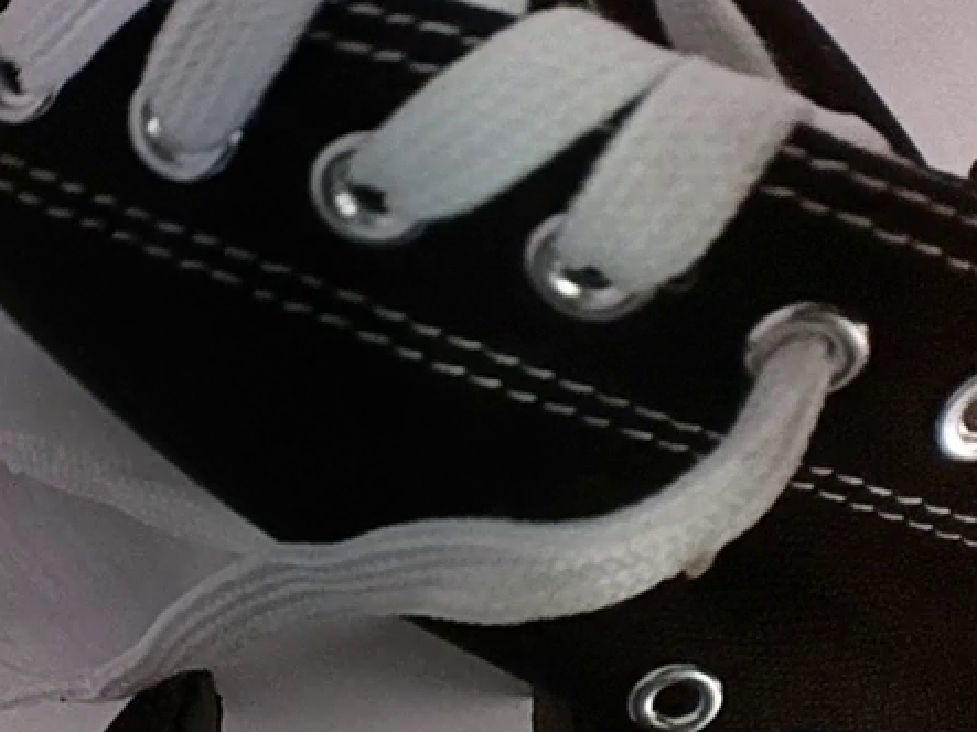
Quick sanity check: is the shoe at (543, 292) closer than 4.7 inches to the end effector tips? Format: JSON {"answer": true}
